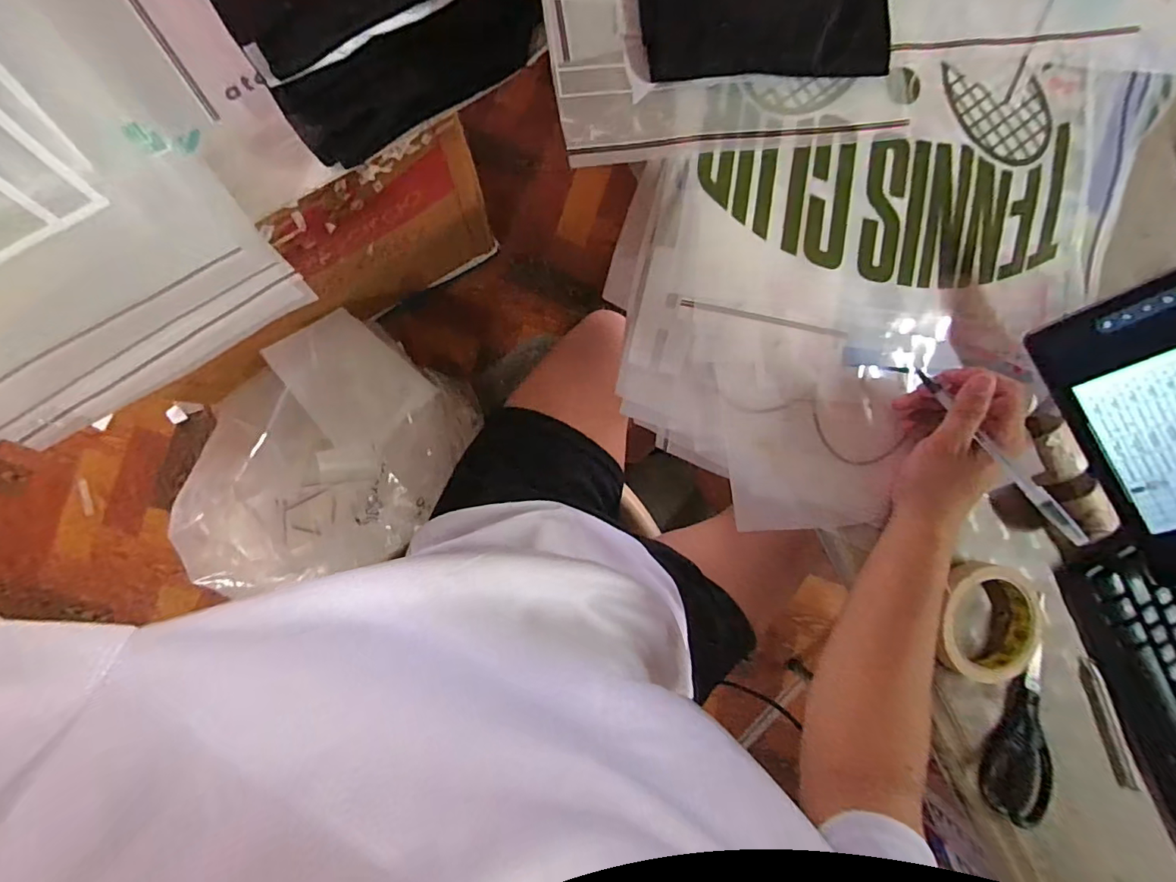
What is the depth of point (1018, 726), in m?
0.430
